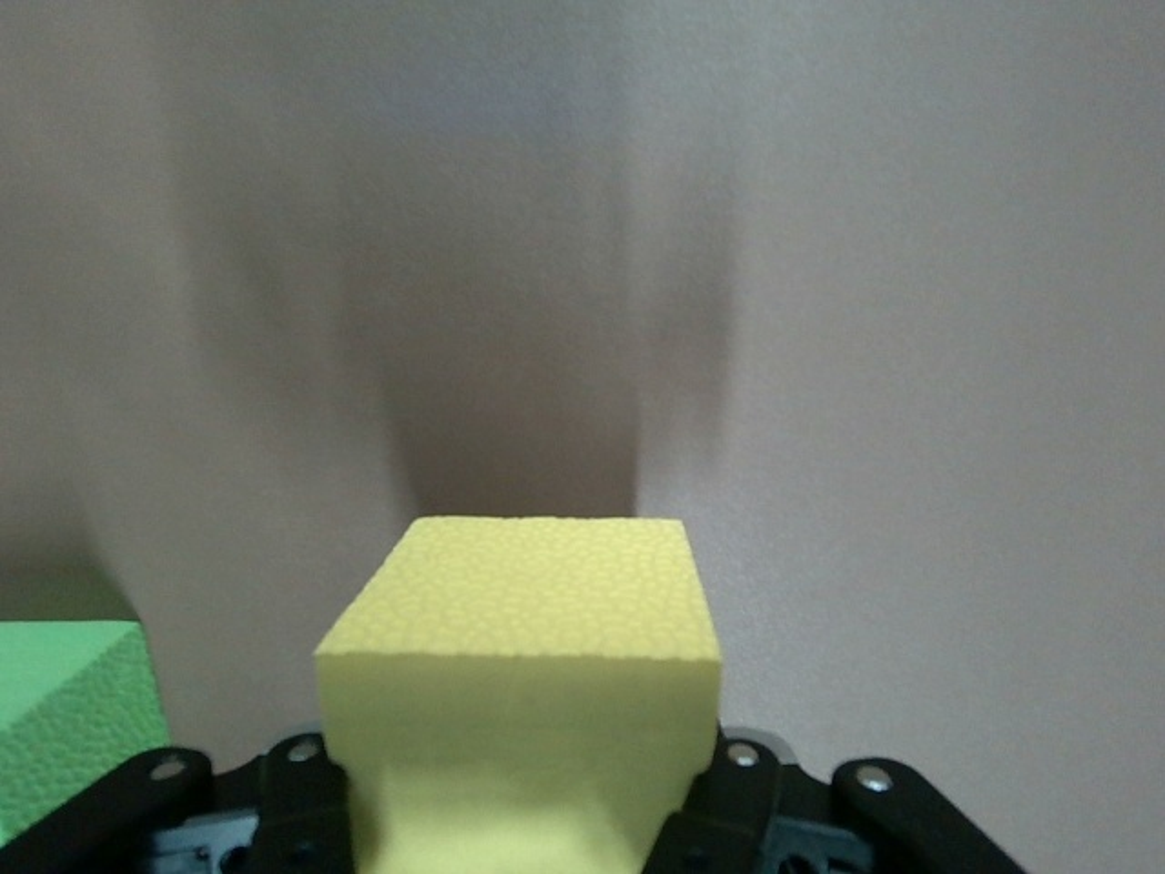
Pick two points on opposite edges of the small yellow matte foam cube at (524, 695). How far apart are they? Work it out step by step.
Physical size ~ 5.8 cm
Opposite edges: (321, 695), (718, 695)
Apparent size = 718 - 321 = 397 px
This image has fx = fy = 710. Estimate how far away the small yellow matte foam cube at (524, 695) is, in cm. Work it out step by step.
Distance = focal length * physical size / apparent size = 710 * 5.8 / 397 = 10.4 cm
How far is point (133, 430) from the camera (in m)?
0.202
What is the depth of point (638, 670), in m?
0.099
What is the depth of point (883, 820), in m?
0.099
